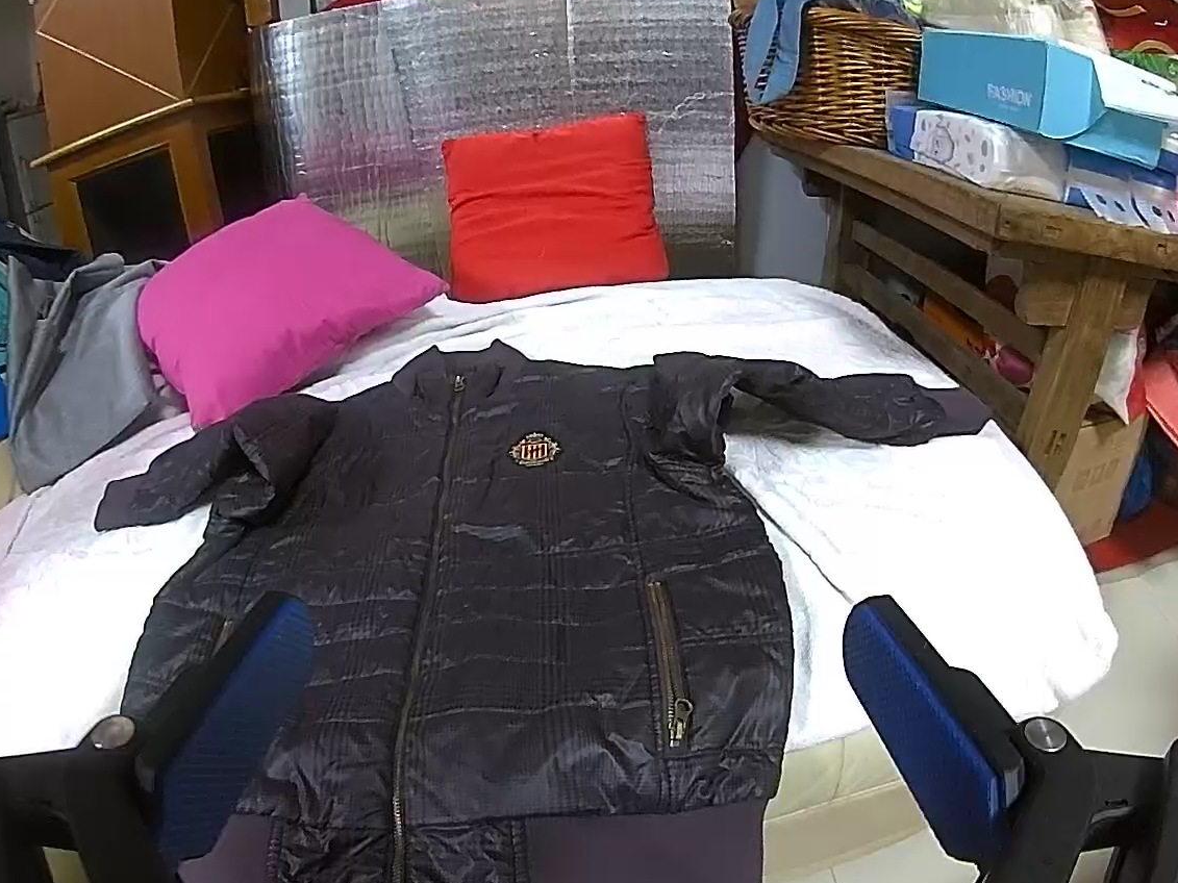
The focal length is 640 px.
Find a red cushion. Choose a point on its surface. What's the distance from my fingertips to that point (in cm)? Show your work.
Where the fingertips would meet: at (575, 582), depth ≈ 12.9 cm
Red cushion: at (552, 206), depth ≈ 117.6 cm
Forward = object depth − fingertip depth = 117.6 − 12.9 = 104.7 cm
Right of the fingertips ≈ -3.5 cm
Down from the fingertips ≈ -41.6 cm
Total distance = √(forward² + right² + down²) = √(104.7² + (-3.5)² + (-41.6)²) = 112.7 cm
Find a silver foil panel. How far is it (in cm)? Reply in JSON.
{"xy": [500, 92], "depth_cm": 121.4}
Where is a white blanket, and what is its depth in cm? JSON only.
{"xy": [896, 498], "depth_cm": 54.5}
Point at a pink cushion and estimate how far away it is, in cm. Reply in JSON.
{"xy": [271, 300], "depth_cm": 80.7}
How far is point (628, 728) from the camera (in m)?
0.359
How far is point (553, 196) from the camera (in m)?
1.186
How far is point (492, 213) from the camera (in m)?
1.188
